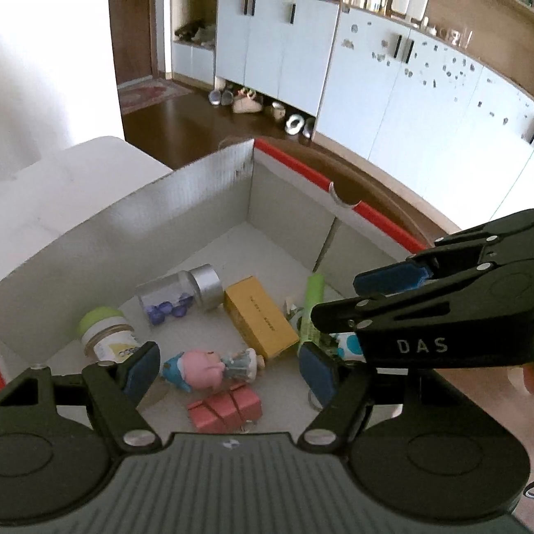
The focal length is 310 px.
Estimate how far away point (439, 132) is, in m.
1.19
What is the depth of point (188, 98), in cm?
222.4
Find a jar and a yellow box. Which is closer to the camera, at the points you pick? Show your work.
Jar: at (106, 334), depth ≈ 21.3 cm
Yellow box: at (254, 314), depth ≈ 24.7 cm
Compare the depths: 21.3 < 24.7
Closer: jar
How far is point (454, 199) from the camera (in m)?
1.32
